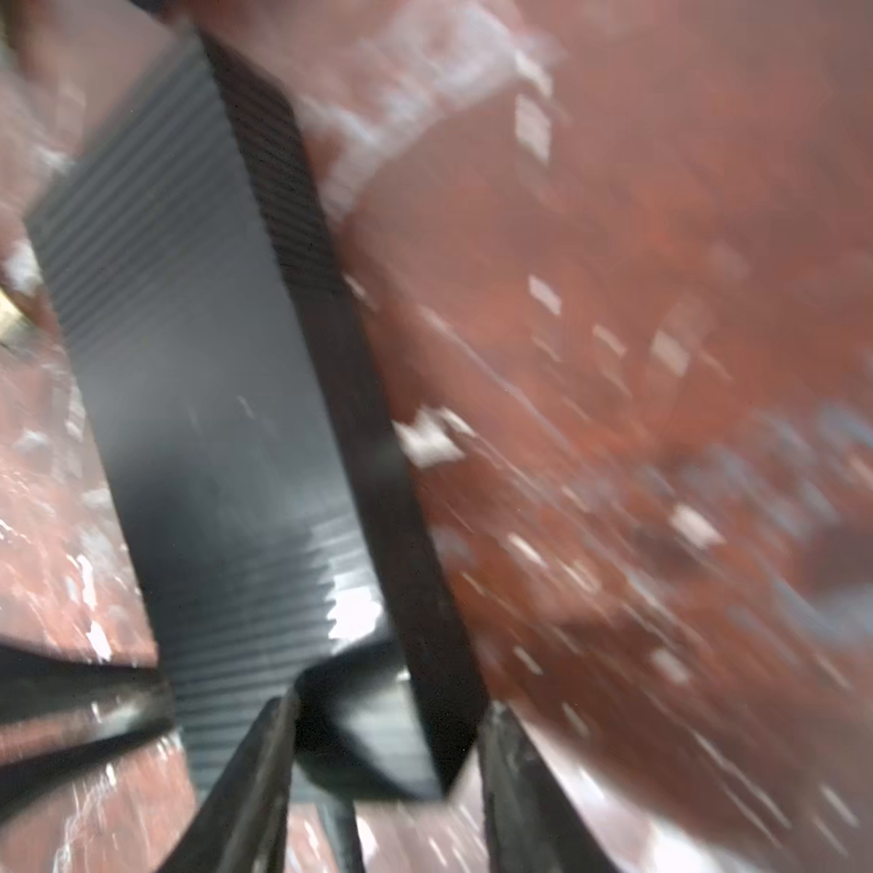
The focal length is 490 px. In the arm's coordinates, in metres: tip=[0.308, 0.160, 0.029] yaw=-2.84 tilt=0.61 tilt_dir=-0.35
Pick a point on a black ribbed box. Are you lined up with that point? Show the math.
Black ribbed box: at (269, 511)
Where the gripper would land, going straight down: (375, 721)
Offset right in the picture ≈ -0.020 m
Offset up in the picture ≈ 0.038 m
Picture right, in the arm's axes = (cos(yaw), sin(yaw)) = (cos(-2.84), sin(-2.84)) = (-0.955, -0.297)
Picture up, in the arm's axes = (-sin(yaw), cos(yaw)) = (0.297, -0.955)
Move = offset right · picture right + offset up · picture up = -0.020 · (-0.955, -0.297) + 0.038 · (0.297, -0.955) = (0.030, -0.030) m
Goal = tip + move = (0.308, 0.160) + (0.030, -0.030) = (0.338, 0.130) m
Distance to move = √(0.030² + (-0.030)²) = 0.042 m
Lined up (within 0.02 m)? 0.042 ≥ 0.02, so no
